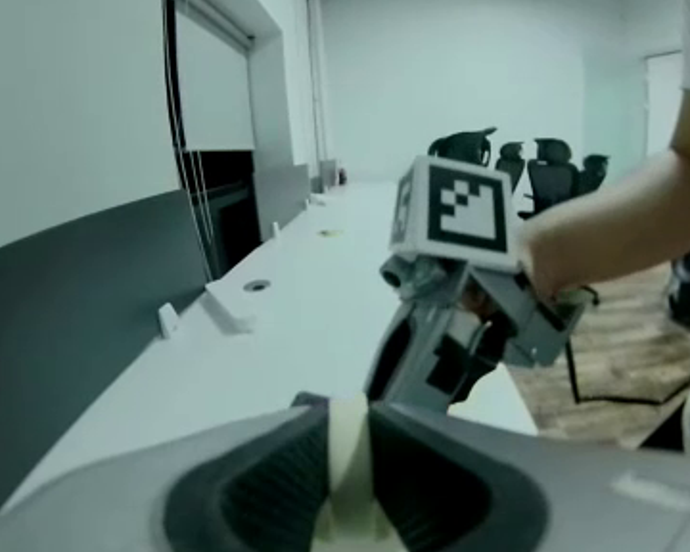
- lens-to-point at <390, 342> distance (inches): 9
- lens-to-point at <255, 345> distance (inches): 18
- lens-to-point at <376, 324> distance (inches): 20
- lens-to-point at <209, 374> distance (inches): 16
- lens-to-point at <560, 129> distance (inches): 98
